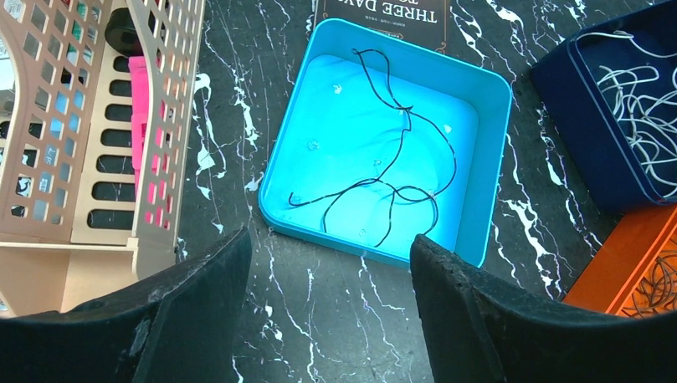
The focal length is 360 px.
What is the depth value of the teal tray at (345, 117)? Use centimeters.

approx. 35.1 centimeters

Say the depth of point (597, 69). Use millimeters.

approx. 412 millimeters

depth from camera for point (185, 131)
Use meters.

approx. 0.320 meters

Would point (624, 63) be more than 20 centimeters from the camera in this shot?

yes

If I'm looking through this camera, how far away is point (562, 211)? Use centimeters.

approx. 37.1 centimeters

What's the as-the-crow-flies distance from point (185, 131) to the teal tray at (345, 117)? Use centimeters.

approx. 14.7 centimeters

